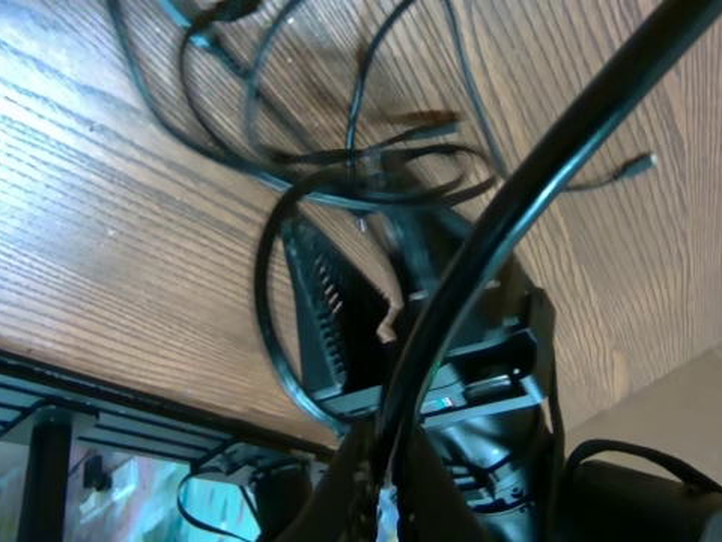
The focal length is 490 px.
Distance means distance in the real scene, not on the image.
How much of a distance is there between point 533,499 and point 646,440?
2.577 feet

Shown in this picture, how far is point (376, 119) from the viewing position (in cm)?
29.8

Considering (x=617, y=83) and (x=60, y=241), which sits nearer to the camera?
(x=617, y=83)

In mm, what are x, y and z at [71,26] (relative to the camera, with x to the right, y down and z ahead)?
(-126, -107, 221)

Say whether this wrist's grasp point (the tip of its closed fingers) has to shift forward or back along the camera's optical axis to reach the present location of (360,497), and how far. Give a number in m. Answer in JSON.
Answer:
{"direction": "back", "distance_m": 0.031}

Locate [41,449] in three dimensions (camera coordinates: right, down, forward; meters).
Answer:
(-0.224, 0.125, 0.356)

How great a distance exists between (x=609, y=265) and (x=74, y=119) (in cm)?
49.0

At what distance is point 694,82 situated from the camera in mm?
353

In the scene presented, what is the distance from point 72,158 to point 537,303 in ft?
0.797

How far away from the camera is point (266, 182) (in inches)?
12.10

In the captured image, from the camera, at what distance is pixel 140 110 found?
10.03 inches

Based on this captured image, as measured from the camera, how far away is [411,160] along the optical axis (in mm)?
329

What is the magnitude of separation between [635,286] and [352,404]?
0.491m

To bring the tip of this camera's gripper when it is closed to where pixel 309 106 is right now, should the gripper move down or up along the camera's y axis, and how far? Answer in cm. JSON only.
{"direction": "up", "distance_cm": 12.7}

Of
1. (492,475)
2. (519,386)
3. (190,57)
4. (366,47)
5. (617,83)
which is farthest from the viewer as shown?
(366,47)

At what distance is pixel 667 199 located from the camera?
45.4cm

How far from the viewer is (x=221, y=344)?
0.406 m

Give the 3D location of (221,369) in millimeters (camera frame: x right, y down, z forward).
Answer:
(-119, 85, 430)

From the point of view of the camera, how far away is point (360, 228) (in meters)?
0.356

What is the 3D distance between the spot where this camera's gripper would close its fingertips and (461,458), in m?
0.121

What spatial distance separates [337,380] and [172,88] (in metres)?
0.168

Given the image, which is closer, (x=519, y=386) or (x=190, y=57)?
(x=519, y=386)

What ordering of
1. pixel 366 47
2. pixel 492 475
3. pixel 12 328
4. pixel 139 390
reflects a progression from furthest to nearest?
pixel 139 390, pixel 12 328, pixel 366 47, pixel 492 475

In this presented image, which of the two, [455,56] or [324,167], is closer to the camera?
[455,56]

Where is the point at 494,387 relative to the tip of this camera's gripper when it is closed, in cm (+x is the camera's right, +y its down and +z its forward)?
(4.4, 1.0, 8.5)

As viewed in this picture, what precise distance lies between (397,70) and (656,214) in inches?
13.26

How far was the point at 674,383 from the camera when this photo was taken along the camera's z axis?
33.31 inches
